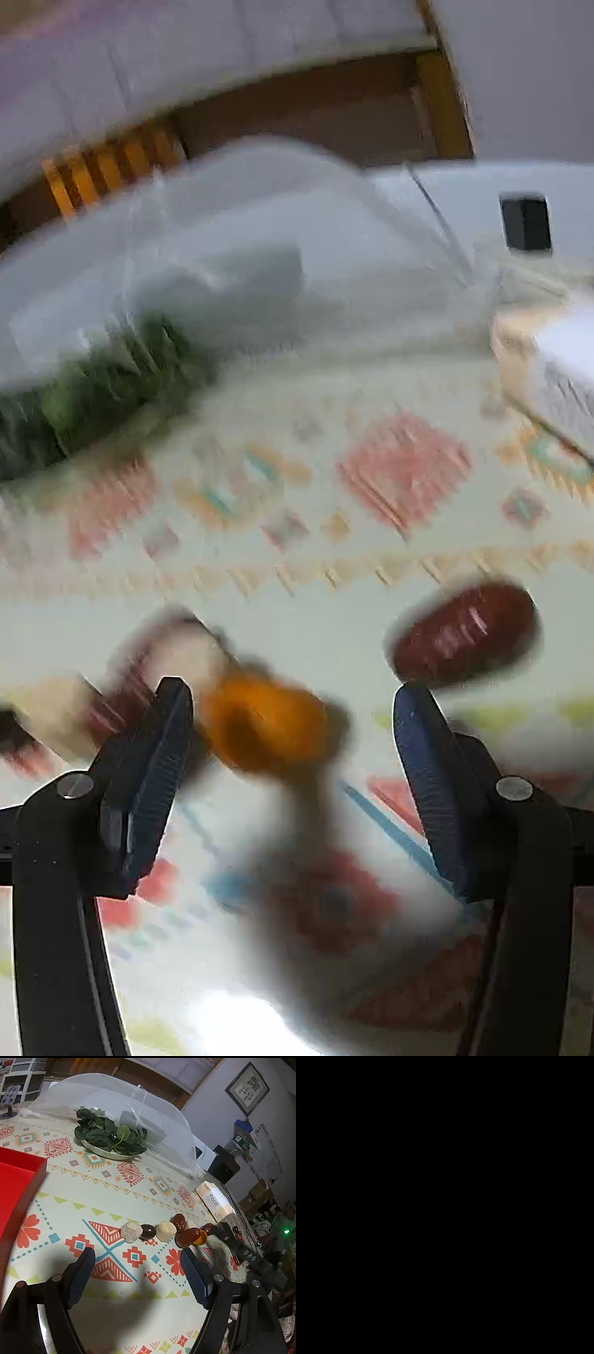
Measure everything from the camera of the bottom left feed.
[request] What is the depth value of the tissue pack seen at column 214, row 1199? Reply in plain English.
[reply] Looking through the camera, the tissue pack seen at column 214, row 1199 is about 40.2 cm away.
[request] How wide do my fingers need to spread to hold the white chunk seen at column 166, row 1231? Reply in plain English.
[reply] Edge to edge, the white chunk seen at column 166, row 1231 spans 3.6 cm.
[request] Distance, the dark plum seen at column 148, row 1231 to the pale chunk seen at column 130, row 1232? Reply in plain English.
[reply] The direct distance between the dark plum seen at column 148, row 1231 and the pale chunk seen at column 130, row 1232 works out to 3.0 cm.
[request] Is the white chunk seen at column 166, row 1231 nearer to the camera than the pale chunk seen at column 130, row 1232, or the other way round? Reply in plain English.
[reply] Between the pale chunk seen at column 130, row 1232 and the white chunk seen at column 166, row 1231, the one that comes first in depth is the pale chunk.
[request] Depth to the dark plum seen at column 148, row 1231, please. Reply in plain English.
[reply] In this image, the depth of the dark plum seen at column 148, row 1231 is roughly 20.6 cm.
